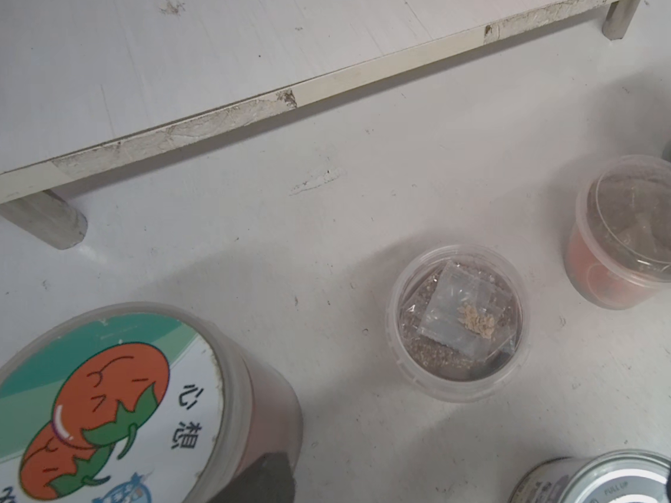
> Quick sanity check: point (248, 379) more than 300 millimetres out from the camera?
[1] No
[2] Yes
1
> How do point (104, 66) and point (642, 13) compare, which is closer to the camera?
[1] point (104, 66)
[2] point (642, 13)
1
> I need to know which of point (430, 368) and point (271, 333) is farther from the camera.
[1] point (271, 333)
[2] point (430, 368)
1
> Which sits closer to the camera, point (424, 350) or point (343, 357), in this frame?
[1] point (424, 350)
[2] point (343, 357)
1
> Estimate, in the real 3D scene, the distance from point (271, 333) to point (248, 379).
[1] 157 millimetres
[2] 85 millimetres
2
